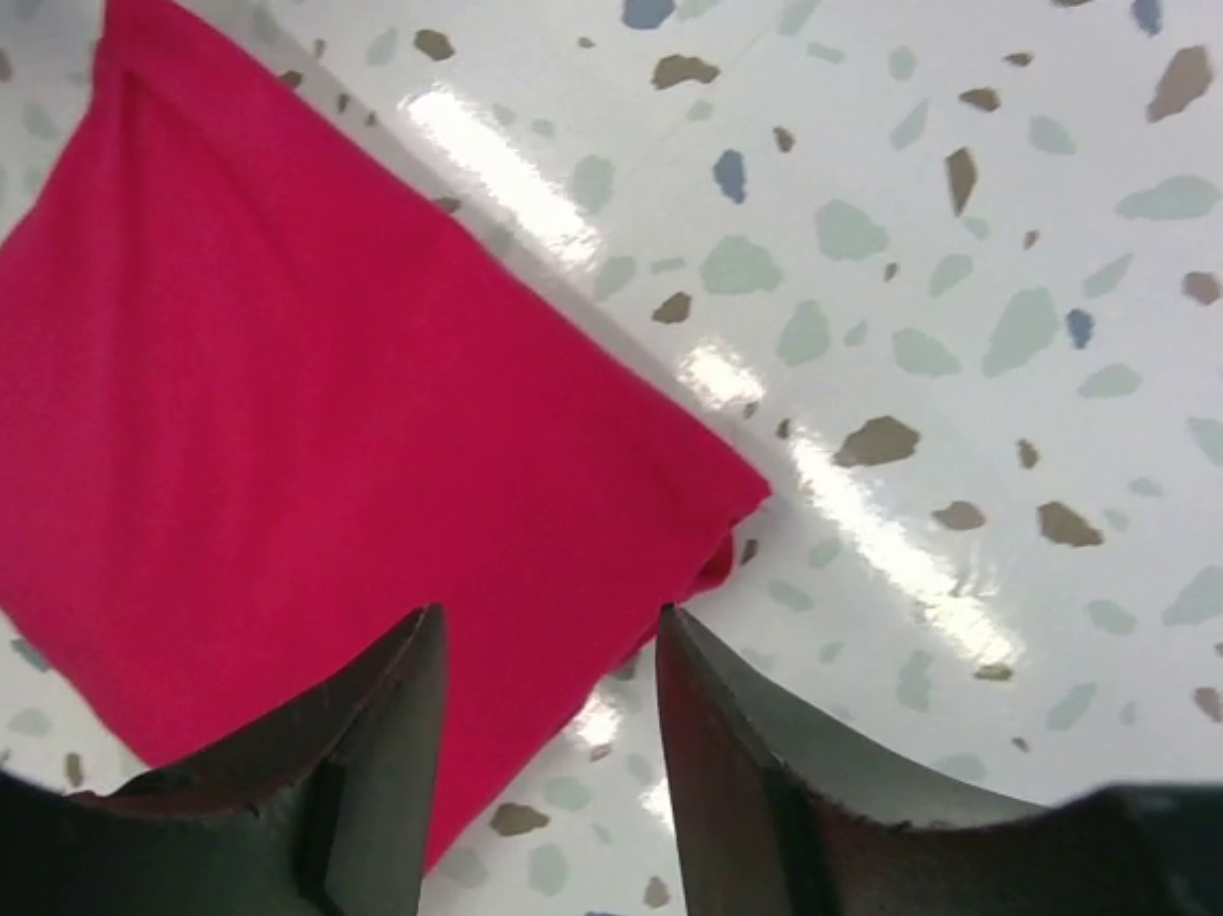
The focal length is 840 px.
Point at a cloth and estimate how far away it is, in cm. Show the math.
Location: (237, 415)
Opposite edges: (2, 248), (572, 715)
Size in the image = sqrt((572 - 2)^2 + (715 - 248)^2) = 737 px
Physical size ≈ 24.3 cm
Distance = focal length * physical size / size in the image = 840 * 24.3 / 737 = 27.7 cm
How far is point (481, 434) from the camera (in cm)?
26.3
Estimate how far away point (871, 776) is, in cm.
7.6
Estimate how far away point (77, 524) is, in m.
0.288
